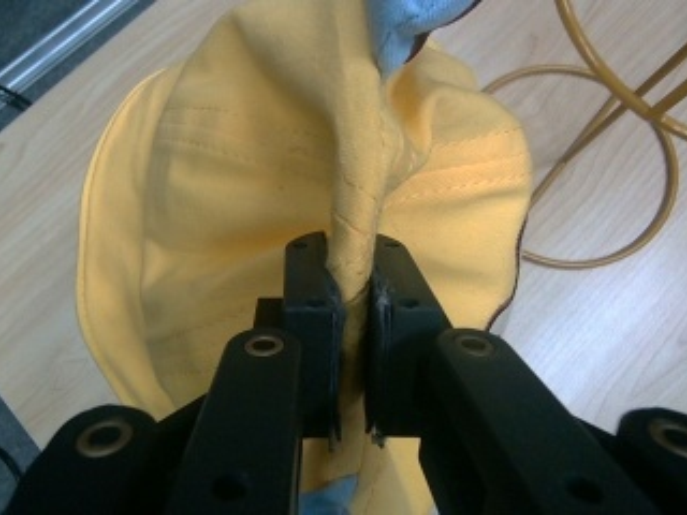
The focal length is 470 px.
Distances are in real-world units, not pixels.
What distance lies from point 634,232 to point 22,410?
0.459m

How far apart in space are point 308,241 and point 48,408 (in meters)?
0.311

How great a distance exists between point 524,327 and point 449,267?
0.215 m

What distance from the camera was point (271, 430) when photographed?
5.6 centimetres

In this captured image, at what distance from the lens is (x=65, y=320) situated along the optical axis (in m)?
0.328

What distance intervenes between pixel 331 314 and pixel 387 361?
0.013 meters

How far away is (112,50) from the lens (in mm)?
375

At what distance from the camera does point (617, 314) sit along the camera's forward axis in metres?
0.340

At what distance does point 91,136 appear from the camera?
360 mm

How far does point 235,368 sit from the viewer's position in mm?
67

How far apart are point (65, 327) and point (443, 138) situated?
0.309m

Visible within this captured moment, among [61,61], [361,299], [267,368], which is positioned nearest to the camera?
[267,368]

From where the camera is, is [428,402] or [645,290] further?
[645,290]

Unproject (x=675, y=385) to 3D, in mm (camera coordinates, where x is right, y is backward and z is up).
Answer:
(220, -332, -85)

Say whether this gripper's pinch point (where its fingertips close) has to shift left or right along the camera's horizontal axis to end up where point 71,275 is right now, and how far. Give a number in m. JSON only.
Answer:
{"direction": "left", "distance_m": 0.205}

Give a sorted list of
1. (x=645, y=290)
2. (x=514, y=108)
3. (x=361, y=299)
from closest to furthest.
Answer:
(x=361, y=299) → (x=645, y=290) → (x=514, y=108)

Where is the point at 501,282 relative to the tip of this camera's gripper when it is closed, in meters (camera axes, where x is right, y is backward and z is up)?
(0.050, -0.036, 0.000)

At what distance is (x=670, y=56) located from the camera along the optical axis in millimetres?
384

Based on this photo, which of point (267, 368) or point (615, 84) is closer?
point (267, 368)

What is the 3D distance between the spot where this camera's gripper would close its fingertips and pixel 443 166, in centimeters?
6.0

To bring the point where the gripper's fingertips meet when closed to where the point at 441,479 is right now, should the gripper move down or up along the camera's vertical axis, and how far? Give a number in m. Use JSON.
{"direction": "down", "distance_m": 0.027}

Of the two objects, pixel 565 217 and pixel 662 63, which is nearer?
pixel 565 217

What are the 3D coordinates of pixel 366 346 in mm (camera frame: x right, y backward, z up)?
(4, -91, -17)

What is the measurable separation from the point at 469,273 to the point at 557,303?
0.224 m

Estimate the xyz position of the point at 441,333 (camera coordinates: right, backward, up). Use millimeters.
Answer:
(16, -77, -12)

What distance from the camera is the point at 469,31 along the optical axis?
385 millimetres

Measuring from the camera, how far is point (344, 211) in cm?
8.9
